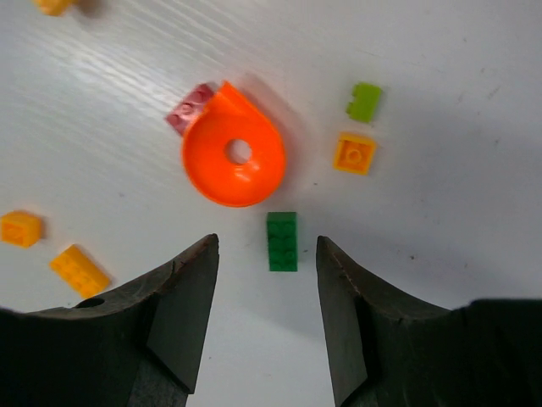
gripper close to the yellow brick at (354, 153): should it move right or left to back off? left
Pretend the robot grabs the yellow-orange brick at (74, 267) and brings it to the yellow brick at (354, 153). Does the gripper carry it left or right in the frame? right
To bring the green brick at (281, 224) to the yellow-orange brick at (74, 267), should the robot move it toward the left or the right side of the image? left
Direction in the image for moving the yellow brick at (354, 153) to the yellow-orange brick at (74, 267)? Answer up or down. down
